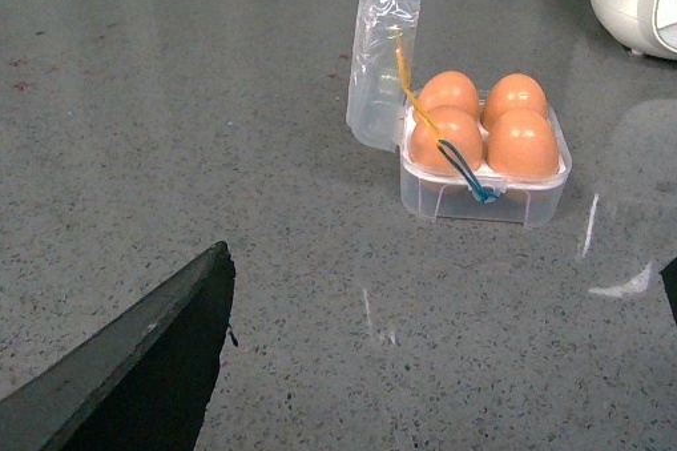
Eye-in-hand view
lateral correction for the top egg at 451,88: right by 1 inch
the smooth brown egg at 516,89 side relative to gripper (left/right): right
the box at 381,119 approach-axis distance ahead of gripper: 8 inches
